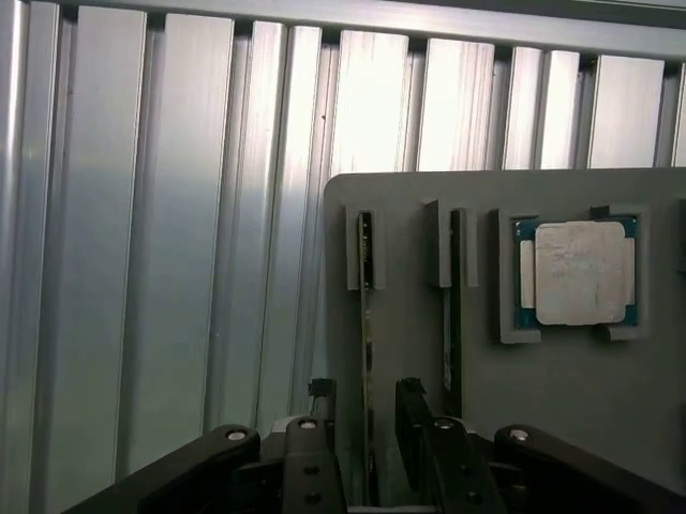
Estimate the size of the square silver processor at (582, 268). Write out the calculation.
Actual size ≈ 4.3 cm
Opposite edges: (582, 222), (582, 324)
Size in pixels = 324 − 222 = 102 px
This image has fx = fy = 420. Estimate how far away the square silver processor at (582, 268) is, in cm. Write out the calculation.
Distance = focal length × actual size ÷ size in pixels = 420 × 4.3 ÷ 102 = 17.7 cm
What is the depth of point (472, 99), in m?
0.194
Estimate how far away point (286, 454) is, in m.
0.091
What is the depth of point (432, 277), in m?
0.179
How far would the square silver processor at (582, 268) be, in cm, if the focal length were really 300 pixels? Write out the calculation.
Distance = focal length × actual size ÷ size in pixels = 300 × 4.3 ÷ 102 = 12.6 cm
